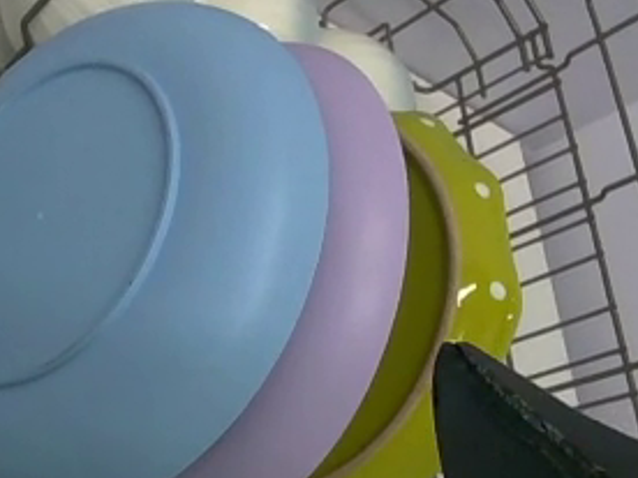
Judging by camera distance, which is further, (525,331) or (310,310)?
(525,331)

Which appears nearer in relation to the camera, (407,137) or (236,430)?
(236,430)

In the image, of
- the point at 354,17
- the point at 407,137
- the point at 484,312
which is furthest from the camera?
the point at 354,17

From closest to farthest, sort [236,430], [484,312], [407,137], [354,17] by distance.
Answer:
[236,430] < [484,312] < [407,137] < [354,17]

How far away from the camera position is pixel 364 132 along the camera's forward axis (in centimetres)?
29.8

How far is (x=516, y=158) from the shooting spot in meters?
0.984

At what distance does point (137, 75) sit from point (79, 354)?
9.6 centimetres

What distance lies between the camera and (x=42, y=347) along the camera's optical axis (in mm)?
276

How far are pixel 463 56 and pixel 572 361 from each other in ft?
1.136

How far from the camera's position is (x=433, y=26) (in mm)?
765

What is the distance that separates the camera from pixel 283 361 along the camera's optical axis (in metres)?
0.270

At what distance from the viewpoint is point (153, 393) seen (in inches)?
10.23

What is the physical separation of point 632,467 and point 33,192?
0.830ft

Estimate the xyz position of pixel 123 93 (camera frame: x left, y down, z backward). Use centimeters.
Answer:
(6.7, -5.0, -30.4)

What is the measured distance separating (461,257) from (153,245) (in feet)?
0.392

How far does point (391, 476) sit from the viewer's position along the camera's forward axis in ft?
1.071

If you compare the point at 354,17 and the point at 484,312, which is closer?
the point at 484,312

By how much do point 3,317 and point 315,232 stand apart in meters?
0.107

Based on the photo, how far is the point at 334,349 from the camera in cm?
27.4

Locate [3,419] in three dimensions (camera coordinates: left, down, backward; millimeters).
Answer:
(99, 56, -274)

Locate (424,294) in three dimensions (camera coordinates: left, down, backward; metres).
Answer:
(-0.038, 0.020, -0.336)

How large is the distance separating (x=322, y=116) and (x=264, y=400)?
0.300 ft

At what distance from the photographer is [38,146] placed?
0.315 m
